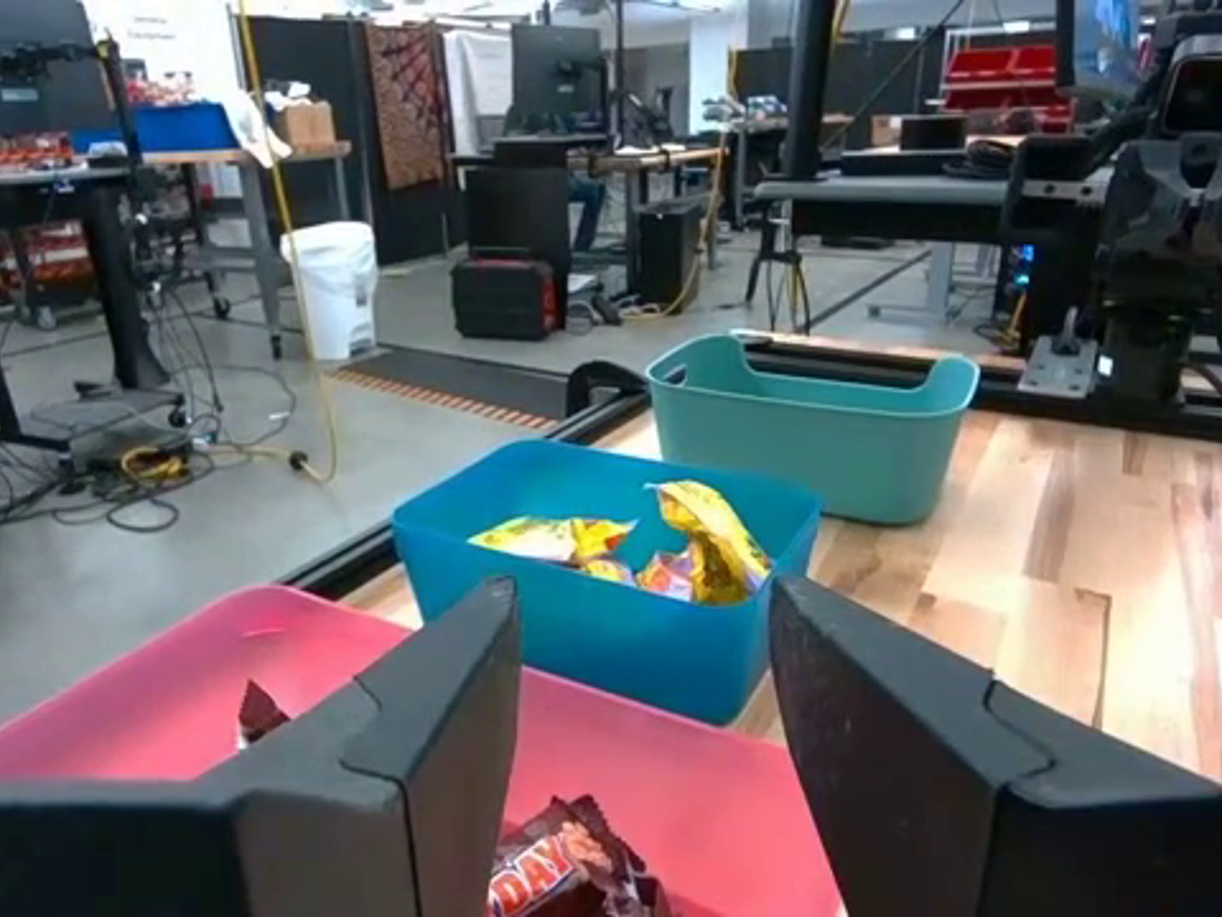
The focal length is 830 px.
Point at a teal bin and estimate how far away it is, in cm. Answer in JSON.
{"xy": [846, 436], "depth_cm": 48.6}
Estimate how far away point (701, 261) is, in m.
4.98
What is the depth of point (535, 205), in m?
4.25
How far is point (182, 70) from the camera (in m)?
3.65
